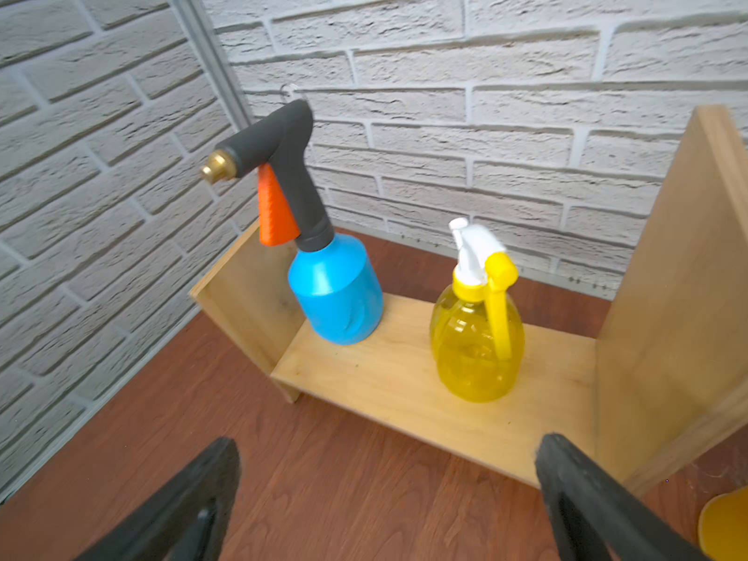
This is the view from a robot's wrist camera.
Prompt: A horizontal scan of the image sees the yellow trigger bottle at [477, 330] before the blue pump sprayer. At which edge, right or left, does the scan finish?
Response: left

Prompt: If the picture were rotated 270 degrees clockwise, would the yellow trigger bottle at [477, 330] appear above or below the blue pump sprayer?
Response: above

